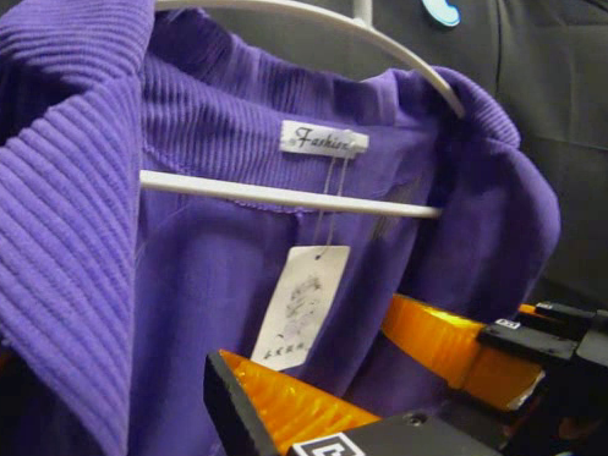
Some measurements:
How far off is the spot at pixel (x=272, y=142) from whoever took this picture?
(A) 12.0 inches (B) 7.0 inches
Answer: (B) 7.0 inches
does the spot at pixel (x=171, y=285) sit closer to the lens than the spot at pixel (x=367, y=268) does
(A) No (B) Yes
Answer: (B) Yes
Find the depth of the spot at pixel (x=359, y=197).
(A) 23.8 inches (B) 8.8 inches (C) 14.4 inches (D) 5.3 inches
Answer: (B) 8.8 inches
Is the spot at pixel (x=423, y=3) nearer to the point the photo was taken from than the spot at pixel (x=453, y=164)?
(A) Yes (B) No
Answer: (B) No
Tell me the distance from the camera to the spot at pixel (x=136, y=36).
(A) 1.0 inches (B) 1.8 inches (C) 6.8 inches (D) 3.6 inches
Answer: (D) 3.6 inches
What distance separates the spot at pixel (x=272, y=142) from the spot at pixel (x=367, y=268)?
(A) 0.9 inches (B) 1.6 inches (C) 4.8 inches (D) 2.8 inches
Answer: (C) 4.8 inches
